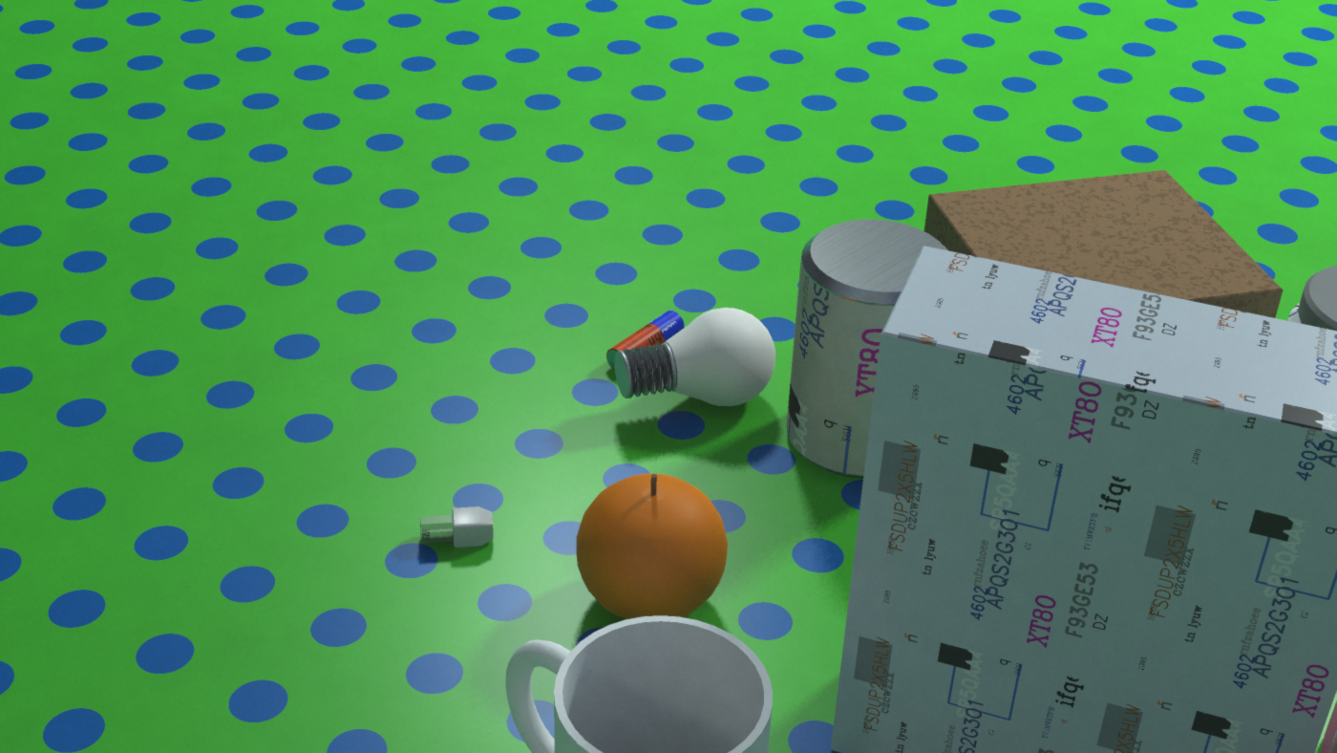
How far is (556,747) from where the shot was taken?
625mm

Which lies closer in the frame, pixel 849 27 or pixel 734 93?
pixel 734 93

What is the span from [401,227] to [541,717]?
1.342ft

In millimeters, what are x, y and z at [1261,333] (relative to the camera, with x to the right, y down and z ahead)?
(206, -15, 611)

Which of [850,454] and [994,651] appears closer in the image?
[994,651]

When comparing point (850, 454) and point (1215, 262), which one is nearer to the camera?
point (850, 454)

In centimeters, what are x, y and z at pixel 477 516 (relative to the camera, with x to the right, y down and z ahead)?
(-8.9, 6.5, 82.0)

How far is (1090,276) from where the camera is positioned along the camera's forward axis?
905 millimetres

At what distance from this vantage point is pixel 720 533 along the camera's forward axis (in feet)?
2.517

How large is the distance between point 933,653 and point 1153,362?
0.152m

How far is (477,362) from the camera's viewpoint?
94.5 centimetres

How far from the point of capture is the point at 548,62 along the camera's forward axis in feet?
4.090

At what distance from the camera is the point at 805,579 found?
812 mm

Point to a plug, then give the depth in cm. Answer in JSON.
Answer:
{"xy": [458, 527], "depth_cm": 81.4}

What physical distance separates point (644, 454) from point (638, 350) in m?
0.053

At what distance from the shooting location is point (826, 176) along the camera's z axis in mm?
1124

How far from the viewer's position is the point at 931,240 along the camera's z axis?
849mm

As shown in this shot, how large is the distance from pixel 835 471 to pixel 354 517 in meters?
0.235

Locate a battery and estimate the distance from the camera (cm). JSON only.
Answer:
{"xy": [649, 334], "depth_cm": 94.7}
